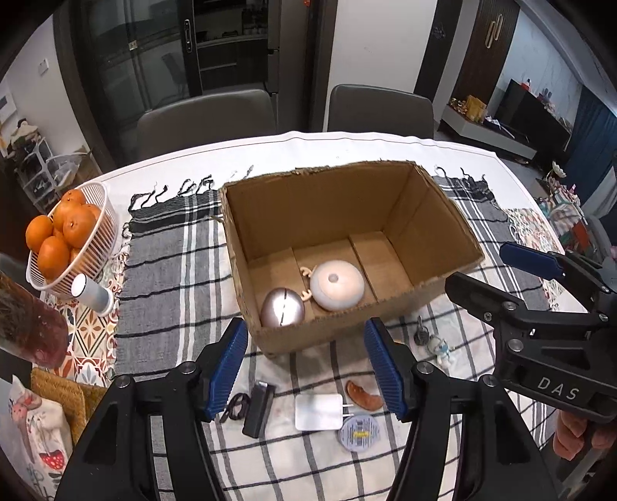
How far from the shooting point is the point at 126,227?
361 millimetres

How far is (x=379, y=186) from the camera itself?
0.278 metres

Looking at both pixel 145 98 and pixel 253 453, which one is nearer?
pixel 253 453

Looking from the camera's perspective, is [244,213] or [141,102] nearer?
[244,213]

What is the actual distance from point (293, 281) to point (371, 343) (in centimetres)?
21.6

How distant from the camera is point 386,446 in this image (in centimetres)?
22.0

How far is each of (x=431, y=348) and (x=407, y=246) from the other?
152 millimetres

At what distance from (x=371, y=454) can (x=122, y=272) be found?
0.462 m

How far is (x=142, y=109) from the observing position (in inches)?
38.25

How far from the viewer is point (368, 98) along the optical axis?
54.2cm

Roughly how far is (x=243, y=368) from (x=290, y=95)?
1.624m

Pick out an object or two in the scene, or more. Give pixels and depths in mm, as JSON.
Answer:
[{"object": "silver ball", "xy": [282, 308], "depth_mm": 266}, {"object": "black lighter", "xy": [259, 409], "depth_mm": 220}]

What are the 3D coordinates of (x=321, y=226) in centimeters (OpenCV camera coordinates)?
(2.1, -4.8, 31.7)

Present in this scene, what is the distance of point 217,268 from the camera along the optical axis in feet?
1.090

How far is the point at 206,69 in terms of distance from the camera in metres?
2.039

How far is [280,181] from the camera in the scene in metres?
0.230

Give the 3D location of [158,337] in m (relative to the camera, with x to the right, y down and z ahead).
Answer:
(-0.204, 0.105, 0.271)

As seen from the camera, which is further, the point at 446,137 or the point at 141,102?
the point at 446,137
